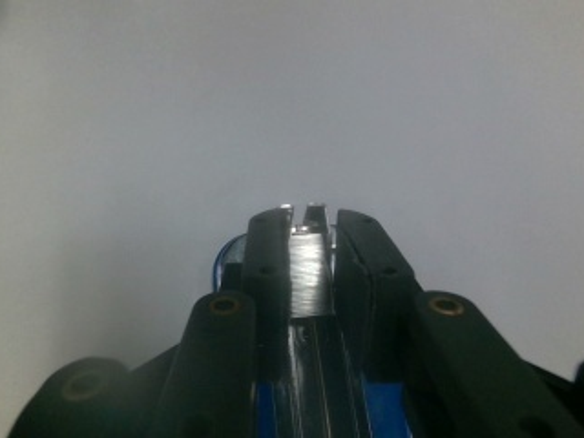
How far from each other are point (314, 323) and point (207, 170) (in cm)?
9.4

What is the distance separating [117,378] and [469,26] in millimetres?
234

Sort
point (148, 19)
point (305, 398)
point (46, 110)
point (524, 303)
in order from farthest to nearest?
point (148, 19), point (46, 110), point (524, 303), point (305, 398)

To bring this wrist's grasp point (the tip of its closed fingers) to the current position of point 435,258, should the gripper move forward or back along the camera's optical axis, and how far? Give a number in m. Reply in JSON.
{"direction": "forward", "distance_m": 0.041}

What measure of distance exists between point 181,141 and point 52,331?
89mm

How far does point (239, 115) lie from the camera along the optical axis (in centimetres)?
17.8

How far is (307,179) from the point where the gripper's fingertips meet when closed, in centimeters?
5.7

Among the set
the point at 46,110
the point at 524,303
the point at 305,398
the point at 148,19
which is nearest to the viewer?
the point at 305,398

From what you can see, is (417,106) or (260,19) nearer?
(417,106)

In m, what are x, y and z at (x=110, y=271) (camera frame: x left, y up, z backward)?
(0.067, -0.019, -0.143)

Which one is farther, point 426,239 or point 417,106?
point 417,106

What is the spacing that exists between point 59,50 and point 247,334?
0.649 feet

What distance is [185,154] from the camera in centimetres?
16.8

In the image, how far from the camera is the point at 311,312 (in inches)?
3.70

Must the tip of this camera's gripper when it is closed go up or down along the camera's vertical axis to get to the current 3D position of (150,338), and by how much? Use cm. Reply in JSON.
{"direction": "down", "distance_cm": 3.5}

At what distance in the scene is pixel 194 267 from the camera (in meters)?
0.146

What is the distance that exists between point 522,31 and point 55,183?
241mm

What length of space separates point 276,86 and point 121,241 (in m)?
0.100

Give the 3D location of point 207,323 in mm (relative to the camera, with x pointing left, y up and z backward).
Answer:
(14, -17, -64)

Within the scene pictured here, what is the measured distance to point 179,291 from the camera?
0.141 metres

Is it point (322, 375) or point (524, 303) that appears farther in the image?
point (524, 303)

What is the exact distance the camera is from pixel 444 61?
0.201 m

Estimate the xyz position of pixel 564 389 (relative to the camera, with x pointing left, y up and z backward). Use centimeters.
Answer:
(-4.2, -2.6, -6.3)

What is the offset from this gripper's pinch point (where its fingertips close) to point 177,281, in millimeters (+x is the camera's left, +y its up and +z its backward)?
(46, -17, -30)

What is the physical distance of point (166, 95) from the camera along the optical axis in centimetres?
18.1

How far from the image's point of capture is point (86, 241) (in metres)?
0.148

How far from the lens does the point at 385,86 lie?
19.1cm
